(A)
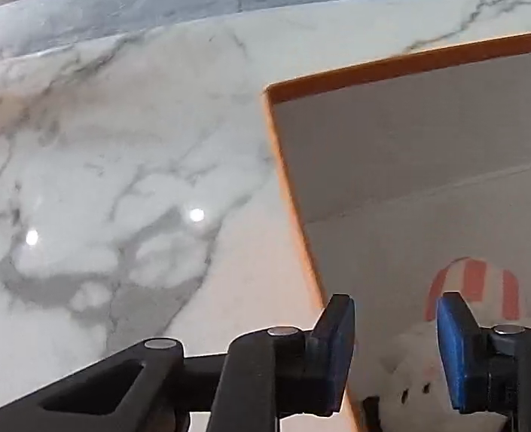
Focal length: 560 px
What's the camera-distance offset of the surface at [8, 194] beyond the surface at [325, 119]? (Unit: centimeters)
13.4 cm
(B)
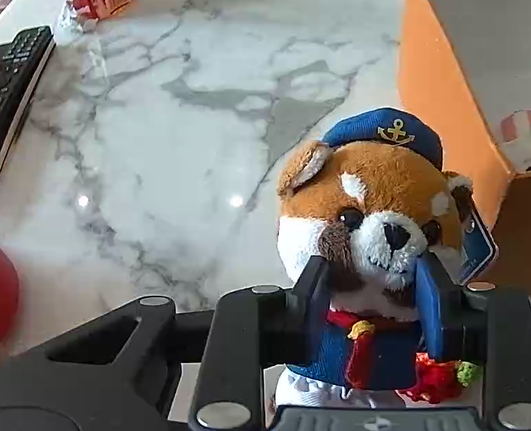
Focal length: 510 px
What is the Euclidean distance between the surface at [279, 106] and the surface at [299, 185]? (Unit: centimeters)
27.0 cm
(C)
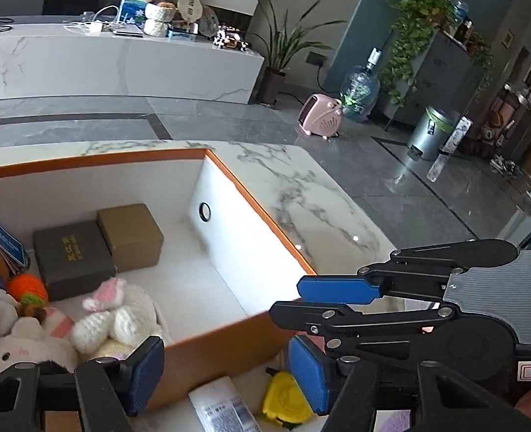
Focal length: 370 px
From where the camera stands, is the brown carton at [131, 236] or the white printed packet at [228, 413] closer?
the white printed packet
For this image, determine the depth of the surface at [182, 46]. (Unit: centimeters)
166.2 cm
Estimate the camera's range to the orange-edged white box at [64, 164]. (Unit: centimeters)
31.0 cm
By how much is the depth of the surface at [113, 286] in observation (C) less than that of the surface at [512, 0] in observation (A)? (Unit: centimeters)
15.5 cm
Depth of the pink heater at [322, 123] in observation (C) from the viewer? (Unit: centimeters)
206.2 cm
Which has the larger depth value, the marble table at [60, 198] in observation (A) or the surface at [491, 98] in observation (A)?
the marble table at [60, 198] in observation (A)
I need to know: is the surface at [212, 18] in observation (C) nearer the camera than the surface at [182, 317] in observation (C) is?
no
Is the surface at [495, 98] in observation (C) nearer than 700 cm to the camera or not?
yes
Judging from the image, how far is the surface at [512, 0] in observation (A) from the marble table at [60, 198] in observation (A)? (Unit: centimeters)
42.5 cm
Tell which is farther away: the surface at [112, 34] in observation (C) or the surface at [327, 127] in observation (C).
the surface at [327, 127] in observation (C)
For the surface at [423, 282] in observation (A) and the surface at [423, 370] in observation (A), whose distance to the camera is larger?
the surface at [423, 282] in observation (A)
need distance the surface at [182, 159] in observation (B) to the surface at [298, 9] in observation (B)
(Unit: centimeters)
23.3 cm
